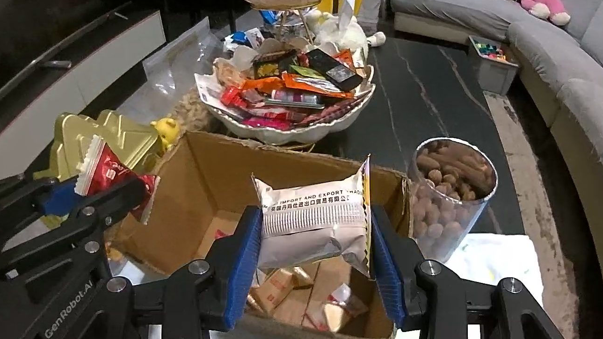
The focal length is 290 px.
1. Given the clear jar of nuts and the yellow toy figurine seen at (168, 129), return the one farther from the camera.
the yellow toy figurine
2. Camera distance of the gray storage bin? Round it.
131 cm
